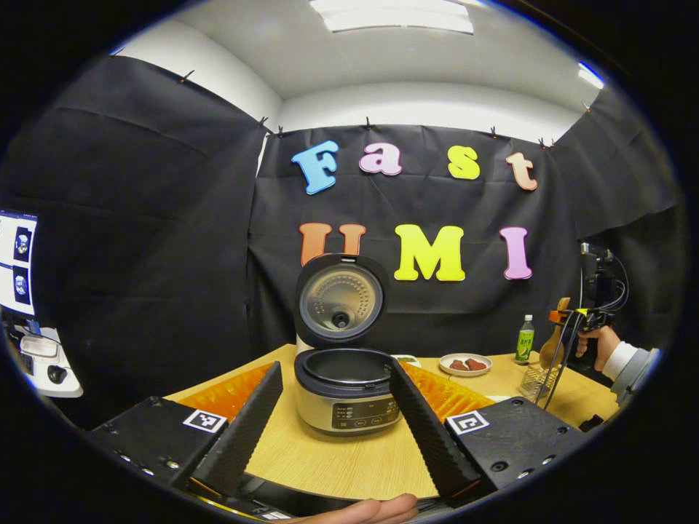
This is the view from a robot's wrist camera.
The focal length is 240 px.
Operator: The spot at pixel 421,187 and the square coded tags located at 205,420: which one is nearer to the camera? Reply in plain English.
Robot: The square coded tags located at 205,420 is closest.
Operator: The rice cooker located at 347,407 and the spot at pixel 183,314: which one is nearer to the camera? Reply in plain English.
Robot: The rice cooker located at 347,407 is closest.
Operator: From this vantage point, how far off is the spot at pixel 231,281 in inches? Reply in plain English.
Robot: It's roughly 39.1 inches from the lens.
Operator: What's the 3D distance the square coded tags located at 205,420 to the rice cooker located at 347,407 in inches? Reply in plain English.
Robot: Around 12.8 inches, point to point.
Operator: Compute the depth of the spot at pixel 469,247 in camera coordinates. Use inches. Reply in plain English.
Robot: Its depth is about 40.4 inches.
